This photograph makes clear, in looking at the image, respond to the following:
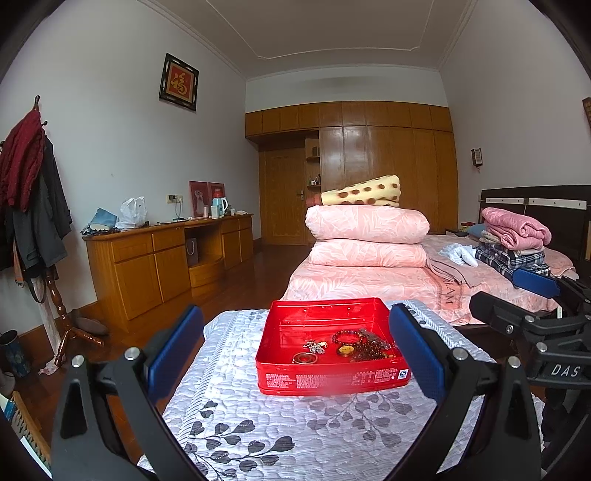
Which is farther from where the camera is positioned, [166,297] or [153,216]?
[153,216]

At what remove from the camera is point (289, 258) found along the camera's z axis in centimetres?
324.5

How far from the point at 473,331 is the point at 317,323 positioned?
2.653ft

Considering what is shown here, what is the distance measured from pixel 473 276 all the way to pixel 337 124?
323.0cm

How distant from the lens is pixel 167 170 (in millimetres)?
2085

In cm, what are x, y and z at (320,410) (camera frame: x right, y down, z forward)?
(3.2, 23.7, 25.7)

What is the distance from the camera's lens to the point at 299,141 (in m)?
4.03

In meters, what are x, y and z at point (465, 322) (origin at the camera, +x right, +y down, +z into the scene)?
(0.769, 0.361, 0.786)

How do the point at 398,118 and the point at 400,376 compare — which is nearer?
the point at 400,376

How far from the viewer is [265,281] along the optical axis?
231.2cm

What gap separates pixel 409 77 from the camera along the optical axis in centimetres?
282.2

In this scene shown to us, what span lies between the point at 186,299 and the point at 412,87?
441.5 cm

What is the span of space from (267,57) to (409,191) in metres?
3.23

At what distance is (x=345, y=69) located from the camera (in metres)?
3.10

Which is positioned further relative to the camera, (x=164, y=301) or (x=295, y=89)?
(x=295, y=89)

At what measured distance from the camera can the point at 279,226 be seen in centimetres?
437.5

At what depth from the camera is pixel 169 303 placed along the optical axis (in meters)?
1.61

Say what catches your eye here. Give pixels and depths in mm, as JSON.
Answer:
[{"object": "red tin", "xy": [332, 377], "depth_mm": 282}]
